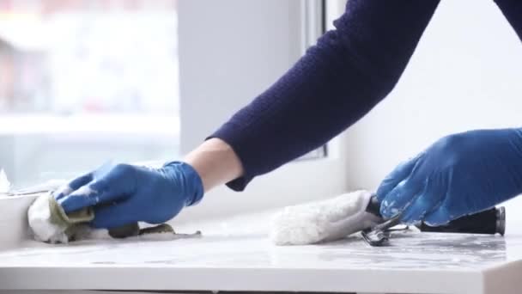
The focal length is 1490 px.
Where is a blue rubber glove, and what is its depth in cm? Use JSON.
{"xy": [133, 192], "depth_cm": 195.1}
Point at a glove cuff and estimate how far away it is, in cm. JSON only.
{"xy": [188, 181], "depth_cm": 199.0}
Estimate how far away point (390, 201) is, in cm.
188.2
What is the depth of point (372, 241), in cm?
186.7
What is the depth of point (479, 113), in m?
2.549
